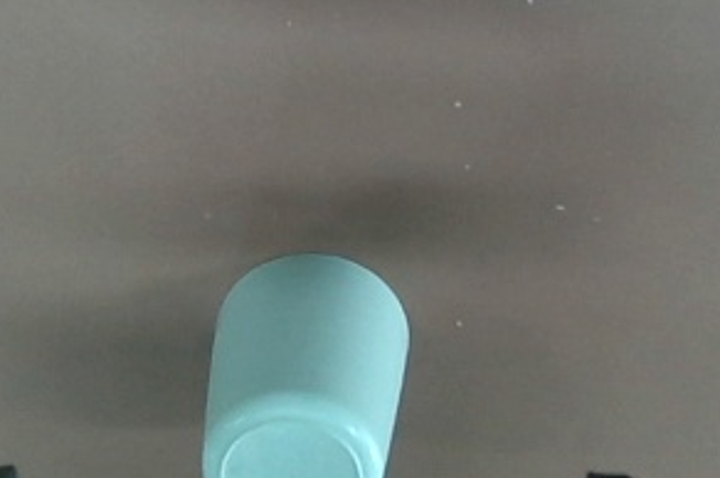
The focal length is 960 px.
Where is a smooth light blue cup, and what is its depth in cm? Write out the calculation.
Location: (311, 328)
Edges: (210, 386), (396, 412)
Apparent size = √((396 − 210)² + (412 − 386)²) = 188 px
True size ≈ 6.2 cm
Depth = focal length × true size / apparent size = 960 × 6.2 / 188 = 31.7 cm
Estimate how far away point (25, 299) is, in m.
0.368
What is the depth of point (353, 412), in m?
0.294
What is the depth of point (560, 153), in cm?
34.5
